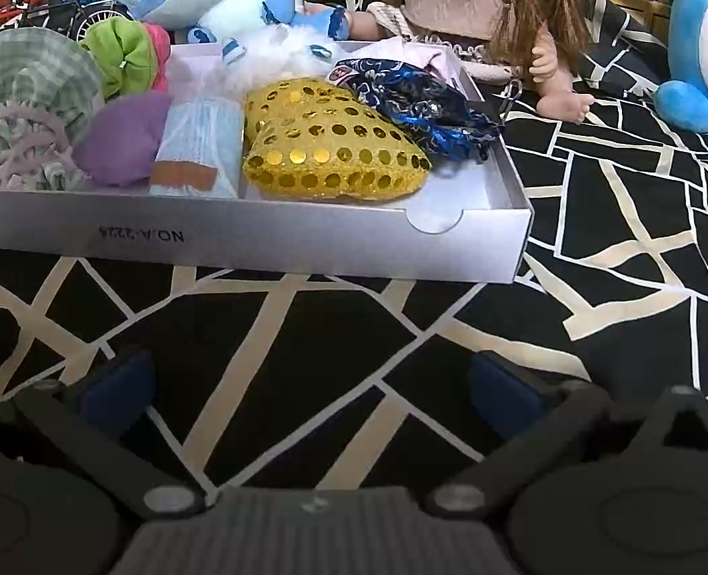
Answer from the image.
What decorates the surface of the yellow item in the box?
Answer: Shiny round sequins
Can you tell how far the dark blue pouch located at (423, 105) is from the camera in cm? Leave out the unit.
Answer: 19.9
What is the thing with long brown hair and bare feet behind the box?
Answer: It looks like a doll.
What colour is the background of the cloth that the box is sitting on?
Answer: Black
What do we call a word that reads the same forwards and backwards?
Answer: It is called a palindrome.
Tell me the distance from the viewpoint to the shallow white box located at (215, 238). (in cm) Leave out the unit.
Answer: 17.9
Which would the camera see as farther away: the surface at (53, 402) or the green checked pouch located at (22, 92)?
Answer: green checked pouch located at (22, 92)
